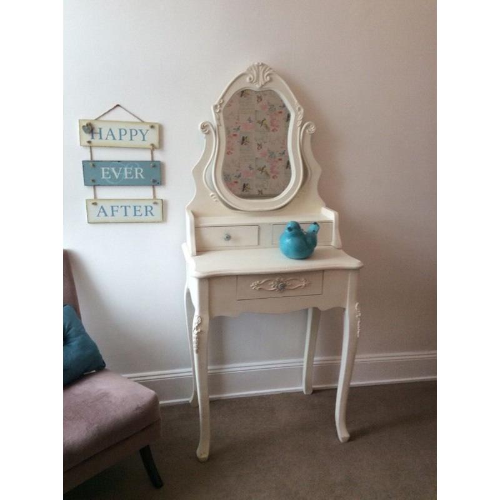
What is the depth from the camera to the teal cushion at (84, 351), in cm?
160.0
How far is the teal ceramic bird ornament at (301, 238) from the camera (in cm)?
167.5
